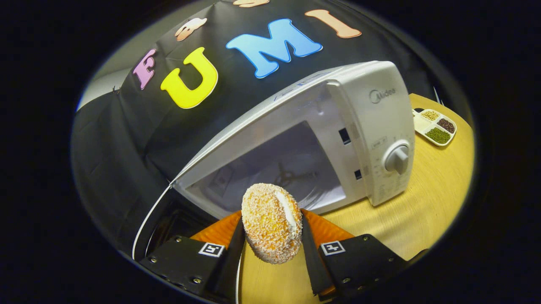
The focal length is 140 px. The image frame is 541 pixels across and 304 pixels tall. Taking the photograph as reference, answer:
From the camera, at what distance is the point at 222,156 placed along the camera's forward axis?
0.523 ft

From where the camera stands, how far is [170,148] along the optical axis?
623 millimetres

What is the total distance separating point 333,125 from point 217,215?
0.287 m

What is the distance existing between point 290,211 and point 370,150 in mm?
107

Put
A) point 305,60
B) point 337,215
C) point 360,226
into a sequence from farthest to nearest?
point 305,60, point 337,215, point 360,226

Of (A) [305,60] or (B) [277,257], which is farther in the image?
(A) [305,60]

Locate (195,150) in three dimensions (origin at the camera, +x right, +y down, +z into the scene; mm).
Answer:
(-405, -30, 636)

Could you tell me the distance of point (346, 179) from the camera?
0.172 meters

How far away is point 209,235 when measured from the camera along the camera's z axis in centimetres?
8.0

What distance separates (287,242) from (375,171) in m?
0.135

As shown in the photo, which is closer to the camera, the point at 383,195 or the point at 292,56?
the point at 383,195

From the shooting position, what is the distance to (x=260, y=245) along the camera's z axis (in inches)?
3.52

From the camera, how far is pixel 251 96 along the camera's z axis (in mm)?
501

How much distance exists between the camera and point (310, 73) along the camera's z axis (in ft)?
1.396

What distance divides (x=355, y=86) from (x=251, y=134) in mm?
113

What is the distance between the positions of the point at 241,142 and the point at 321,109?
92 mm

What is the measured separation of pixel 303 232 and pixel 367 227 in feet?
0.563

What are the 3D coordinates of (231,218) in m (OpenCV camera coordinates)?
(-0.039, 0.071, 0.116)

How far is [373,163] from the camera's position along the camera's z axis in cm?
12.3

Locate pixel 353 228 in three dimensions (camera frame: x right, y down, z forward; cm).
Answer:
(14.8, 14.8, 17.5)

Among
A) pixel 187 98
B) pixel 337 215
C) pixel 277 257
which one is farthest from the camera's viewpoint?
pixel 187 98

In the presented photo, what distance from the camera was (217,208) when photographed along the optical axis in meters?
0.253

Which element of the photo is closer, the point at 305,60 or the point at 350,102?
the point at 350,102
